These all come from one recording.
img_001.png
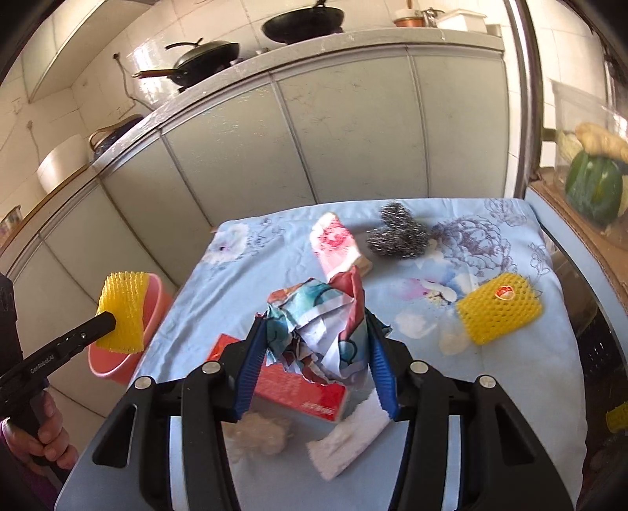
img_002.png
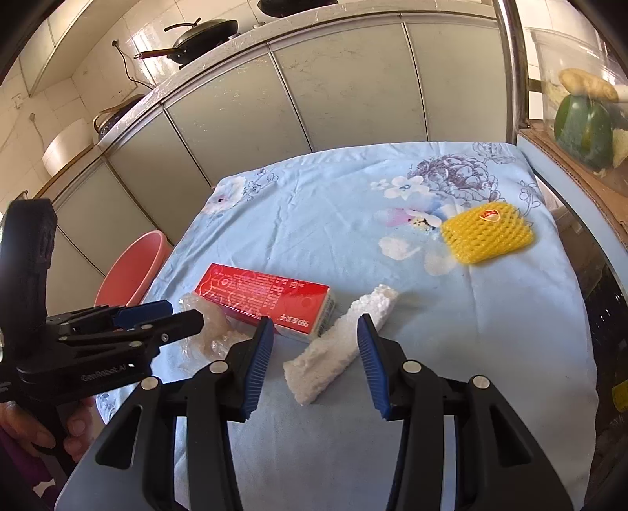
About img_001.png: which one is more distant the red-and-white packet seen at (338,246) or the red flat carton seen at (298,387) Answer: the red-and-white packet
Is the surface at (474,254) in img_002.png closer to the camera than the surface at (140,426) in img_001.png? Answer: nope
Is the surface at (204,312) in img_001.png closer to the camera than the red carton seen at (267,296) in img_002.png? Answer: nope
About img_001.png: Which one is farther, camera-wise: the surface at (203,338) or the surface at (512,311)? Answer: the surface at (203,338)
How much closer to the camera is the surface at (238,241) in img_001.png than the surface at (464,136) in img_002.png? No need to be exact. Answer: 29 cm
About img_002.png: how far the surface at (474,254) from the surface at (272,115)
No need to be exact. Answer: 70 cm
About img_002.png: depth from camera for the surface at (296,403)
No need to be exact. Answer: 15 cm
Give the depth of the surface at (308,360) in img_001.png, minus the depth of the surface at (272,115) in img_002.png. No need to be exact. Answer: -54 cm
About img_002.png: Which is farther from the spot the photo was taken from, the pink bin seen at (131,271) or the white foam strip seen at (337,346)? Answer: the pink bin
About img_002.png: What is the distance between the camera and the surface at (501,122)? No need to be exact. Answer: 58 cm
